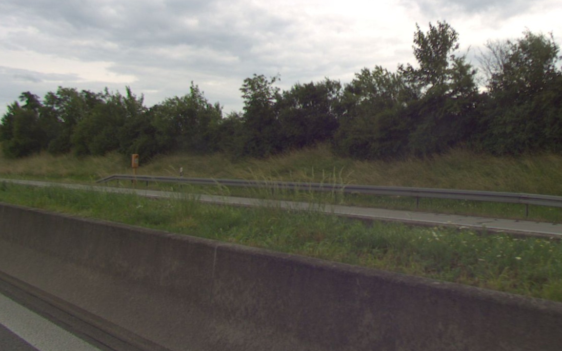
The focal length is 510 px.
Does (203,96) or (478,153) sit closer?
(478,153)

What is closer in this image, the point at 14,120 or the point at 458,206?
the point at 458,206

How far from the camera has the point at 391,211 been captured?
17983mm

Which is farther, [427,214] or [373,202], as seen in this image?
[373,202]

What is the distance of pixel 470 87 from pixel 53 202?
20.9 meters

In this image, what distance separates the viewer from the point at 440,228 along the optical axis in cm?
1239

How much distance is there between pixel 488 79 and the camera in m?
24.2

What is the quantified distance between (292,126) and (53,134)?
4044 cm

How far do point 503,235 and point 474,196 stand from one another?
5462 millimetres

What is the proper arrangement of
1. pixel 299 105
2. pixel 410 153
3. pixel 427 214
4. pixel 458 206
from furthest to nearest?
pixel 299 105 > pixel 410 153 > pixel 458 206 > pixel 427 214

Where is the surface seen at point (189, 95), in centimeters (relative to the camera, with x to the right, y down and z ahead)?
(-692, -605, 4050)

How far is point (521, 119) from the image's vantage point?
20989mm

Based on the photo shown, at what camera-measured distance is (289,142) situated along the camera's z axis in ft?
106

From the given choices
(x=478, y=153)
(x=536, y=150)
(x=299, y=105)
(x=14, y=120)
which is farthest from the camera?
(x=14, y=120)

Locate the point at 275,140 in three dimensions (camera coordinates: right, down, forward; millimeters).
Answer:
(-279, -2237, 33166)

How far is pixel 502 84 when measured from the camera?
23116mm

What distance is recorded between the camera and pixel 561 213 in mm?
14513

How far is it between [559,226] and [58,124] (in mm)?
63790

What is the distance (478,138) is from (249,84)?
1664 centimetres

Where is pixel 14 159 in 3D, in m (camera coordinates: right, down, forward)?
(-33.25, -2.17, 69.21)

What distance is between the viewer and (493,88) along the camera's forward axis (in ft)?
77.3

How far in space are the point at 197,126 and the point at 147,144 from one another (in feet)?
16.8

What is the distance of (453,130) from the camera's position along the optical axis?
23.9m
